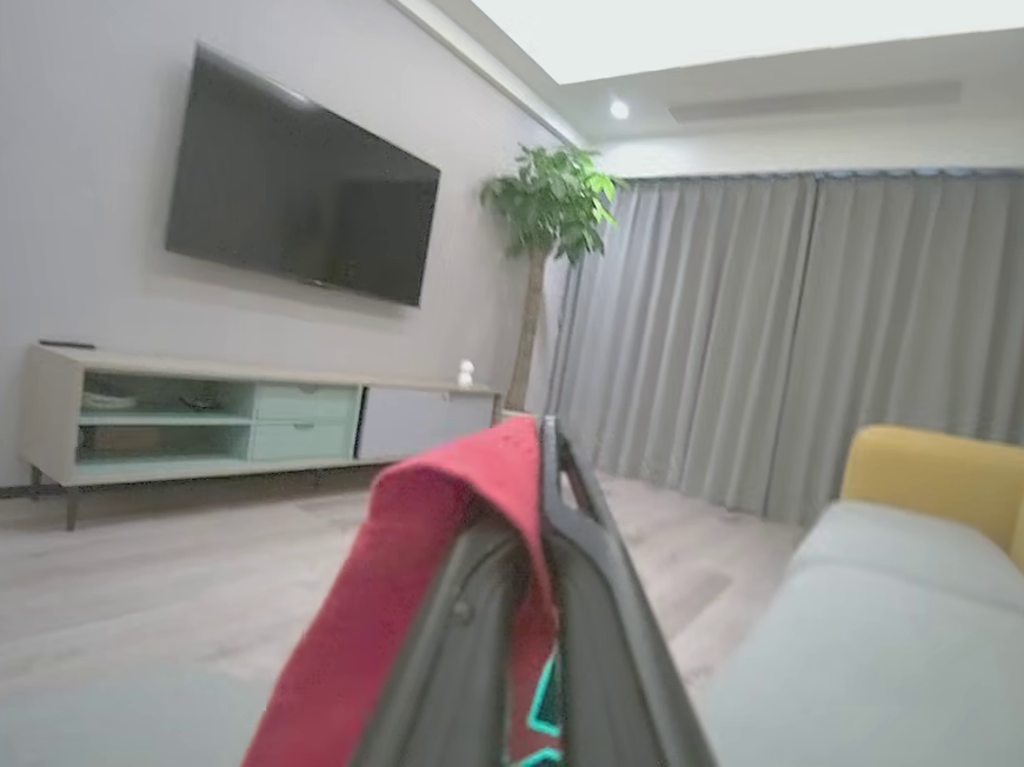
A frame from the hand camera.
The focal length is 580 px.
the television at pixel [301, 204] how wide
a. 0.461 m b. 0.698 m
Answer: b
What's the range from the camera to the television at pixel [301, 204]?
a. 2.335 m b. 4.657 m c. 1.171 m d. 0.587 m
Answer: a
